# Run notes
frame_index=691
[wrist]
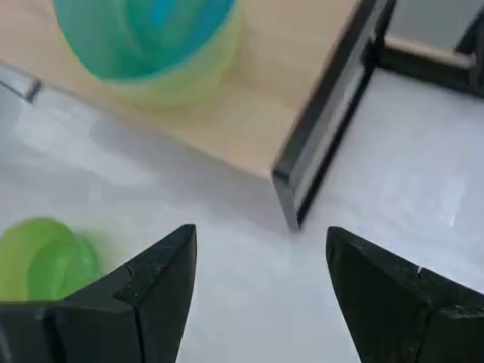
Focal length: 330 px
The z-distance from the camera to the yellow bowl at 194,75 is 20 cm.
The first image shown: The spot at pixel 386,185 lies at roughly 34 cm from the camera.
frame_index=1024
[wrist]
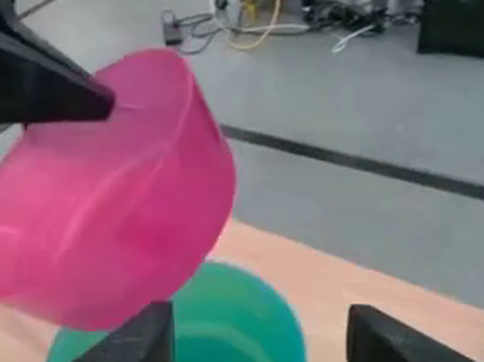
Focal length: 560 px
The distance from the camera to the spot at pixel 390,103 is 232 cm.
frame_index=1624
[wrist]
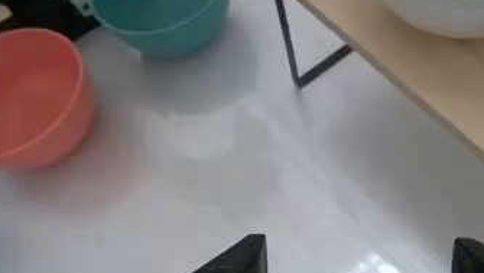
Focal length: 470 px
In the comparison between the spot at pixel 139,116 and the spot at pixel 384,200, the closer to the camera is the spot at pixel 384,200.
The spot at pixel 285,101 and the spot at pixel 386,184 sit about 15 cm from each other.
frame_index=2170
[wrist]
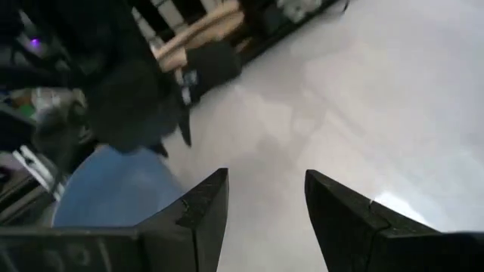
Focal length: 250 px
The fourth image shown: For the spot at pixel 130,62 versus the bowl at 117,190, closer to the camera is the spot at pixel 130,62.
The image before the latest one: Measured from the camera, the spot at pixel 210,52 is 57 cm away.
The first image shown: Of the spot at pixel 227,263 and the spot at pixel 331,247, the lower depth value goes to the spot at pixel 331,247.
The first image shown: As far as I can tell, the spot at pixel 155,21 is 22 cm from the camera.
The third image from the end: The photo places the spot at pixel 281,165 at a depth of 205 cm.
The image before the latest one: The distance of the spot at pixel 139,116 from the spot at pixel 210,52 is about 11 cm.
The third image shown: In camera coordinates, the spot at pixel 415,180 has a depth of 43 cm.
